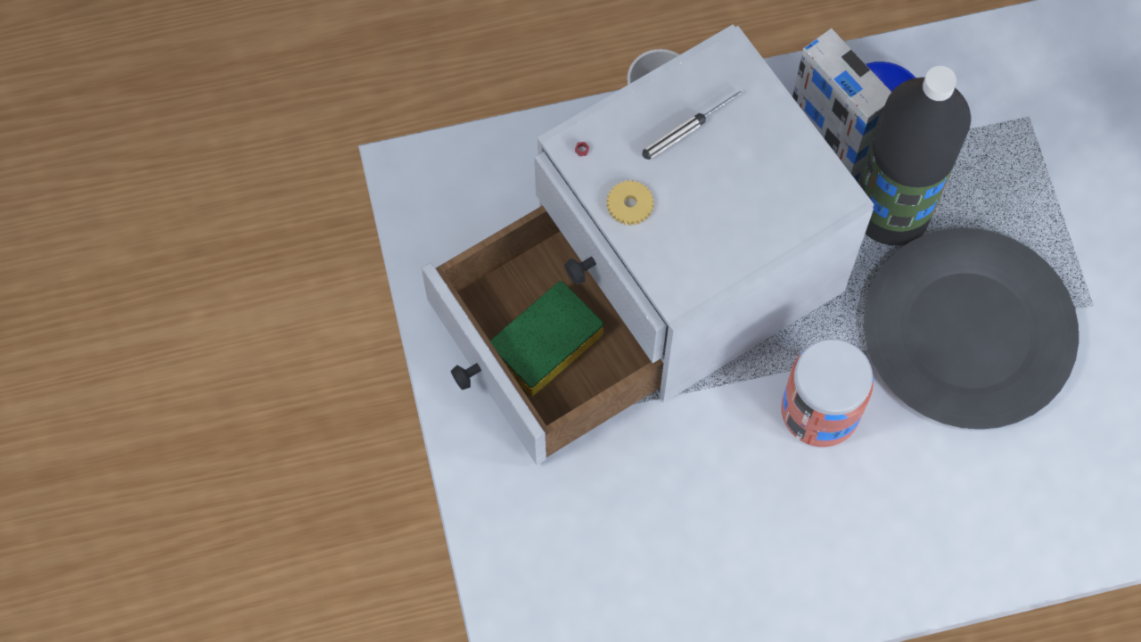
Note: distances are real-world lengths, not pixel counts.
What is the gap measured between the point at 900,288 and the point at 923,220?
79mm

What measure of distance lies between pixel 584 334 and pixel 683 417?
140 mm

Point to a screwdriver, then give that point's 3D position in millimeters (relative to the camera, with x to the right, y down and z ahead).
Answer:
(680,132), at (111, -189, 1981)

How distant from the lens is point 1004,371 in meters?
2.14

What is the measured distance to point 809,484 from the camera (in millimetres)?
2096

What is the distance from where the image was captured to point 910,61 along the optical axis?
7.459 ft

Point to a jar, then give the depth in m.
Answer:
[827, 392], 2.006 m

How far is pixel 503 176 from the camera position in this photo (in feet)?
7.29

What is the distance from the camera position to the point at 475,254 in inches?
82.67

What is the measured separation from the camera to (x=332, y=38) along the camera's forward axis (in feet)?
10.35

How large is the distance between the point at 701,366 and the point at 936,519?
0.966 feet

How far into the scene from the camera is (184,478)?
9.509 feet

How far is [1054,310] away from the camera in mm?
2152

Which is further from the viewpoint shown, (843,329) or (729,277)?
(843,329)

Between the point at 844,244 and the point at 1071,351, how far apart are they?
30.8 cm

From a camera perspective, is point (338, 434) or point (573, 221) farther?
point (338, 434)

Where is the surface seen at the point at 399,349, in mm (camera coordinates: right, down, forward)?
(-257, 44, 2969)

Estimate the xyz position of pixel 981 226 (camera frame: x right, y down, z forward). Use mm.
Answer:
(459, -106, 2201)

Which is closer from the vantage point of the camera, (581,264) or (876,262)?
(581,264)
